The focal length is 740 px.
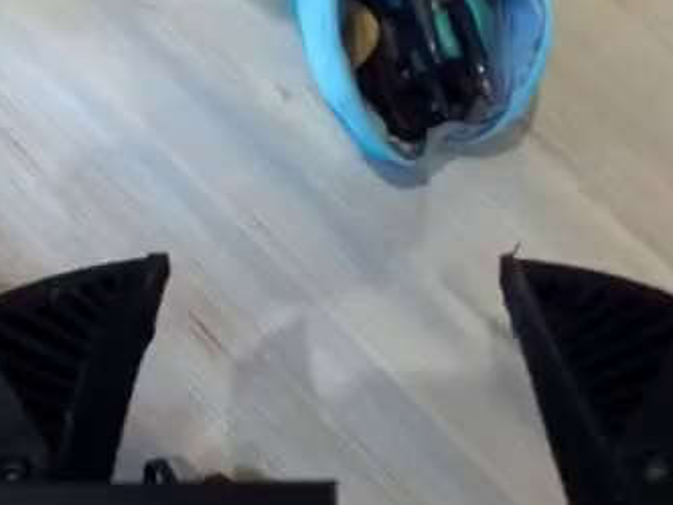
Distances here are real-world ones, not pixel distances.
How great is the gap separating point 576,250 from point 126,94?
0.266 metres

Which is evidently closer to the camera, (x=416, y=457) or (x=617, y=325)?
(x=617, y=325)

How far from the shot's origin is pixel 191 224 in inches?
16.25

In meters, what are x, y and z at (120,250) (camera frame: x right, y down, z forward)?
(-0.121, -0.001, 0.414)

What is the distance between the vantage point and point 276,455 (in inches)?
15.87

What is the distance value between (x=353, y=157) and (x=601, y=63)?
14.7 cm

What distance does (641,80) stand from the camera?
40.7cm

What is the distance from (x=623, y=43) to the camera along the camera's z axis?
0.408 meters

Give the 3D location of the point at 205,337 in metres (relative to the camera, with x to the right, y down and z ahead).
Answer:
(-0.072, 0.046, 0.409)

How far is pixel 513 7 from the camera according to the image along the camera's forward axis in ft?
1.114

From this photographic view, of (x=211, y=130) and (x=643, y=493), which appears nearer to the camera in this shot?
(x=643, y=493)

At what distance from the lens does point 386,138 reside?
1.131 feet

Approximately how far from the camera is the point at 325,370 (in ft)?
1.327

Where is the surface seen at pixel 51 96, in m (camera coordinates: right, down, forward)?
(-0.164, -0.090, 0.421)

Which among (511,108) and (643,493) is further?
(511,108)

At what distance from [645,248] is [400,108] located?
0.499 feet

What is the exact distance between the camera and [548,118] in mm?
407

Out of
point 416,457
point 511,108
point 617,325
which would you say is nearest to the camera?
point 617,325

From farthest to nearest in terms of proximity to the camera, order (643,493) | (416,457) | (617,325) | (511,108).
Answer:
(416,457) → (511,108) → (617,325) → (643,493)

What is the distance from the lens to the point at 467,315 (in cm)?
40.3

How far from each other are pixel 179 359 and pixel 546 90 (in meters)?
0.251

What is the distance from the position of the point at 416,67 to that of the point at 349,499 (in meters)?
0.229

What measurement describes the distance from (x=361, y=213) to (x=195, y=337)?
4.47 inches
